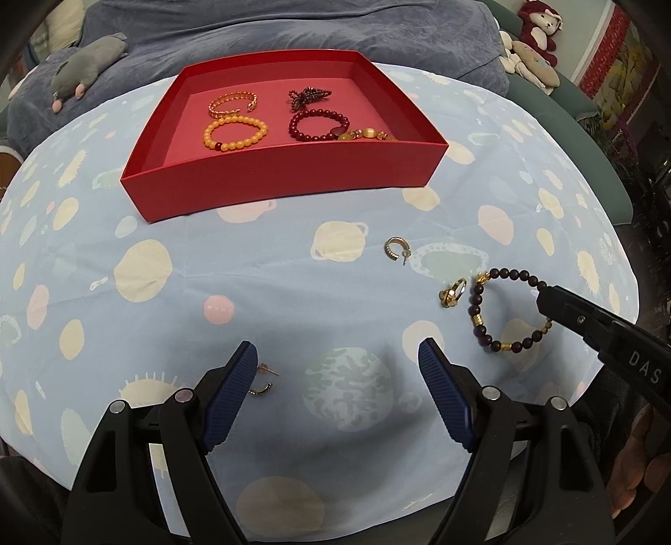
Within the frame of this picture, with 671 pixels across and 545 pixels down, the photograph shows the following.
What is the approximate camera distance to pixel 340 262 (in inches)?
6.70

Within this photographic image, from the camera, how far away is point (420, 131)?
198 millimetres

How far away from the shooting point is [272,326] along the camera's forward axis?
0.147m

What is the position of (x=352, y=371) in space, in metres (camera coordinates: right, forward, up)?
(0.009, 0.141, -0.057)

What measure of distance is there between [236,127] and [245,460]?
28.4 centimetres

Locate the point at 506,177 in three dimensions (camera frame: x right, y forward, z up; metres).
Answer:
(0.210, 0.252, 0.117)

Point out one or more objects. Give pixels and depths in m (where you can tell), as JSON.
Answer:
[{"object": "gold ring", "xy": [452, 292]}, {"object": "blue blanket", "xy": [273, 29]}, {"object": "gold hoop earring", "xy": [394, 247]}, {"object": "grey plush mouse", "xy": [84, 63]}, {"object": "red tray", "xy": [285, 184], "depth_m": 0.175}]

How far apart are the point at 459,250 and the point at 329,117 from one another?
193mm

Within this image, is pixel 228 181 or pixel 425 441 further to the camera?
pixel 228 181

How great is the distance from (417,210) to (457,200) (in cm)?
5.1

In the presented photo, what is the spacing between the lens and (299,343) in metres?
0.144

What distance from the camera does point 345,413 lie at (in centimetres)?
12.9

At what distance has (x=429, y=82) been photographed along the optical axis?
0.359 meters

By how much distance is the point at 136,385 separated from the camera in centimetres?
11.4

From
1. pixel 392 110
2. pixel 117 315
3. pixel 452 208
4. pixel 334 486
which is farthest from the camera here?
pixel 392 110

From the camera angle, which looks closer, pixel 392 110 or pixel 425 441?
pixel 425 441

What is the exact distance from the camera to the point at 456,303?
166 mm

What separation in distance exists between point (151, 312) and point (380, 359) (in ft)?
0.493
